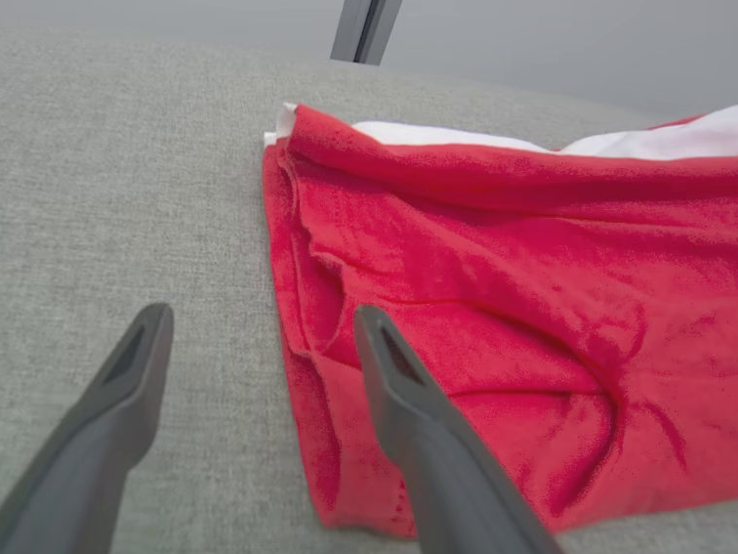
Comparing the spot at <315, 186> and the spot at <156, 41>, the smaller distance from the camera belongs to the spot at <315, 186>.
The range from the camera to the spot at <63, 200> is 146 mm.
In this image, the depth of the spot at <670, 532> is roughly 135 mm.
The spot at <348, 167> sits 167 mm from the camera.
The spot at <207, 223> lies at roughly 157 mm from the camera.
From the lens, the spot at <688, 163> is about 198 mm away.
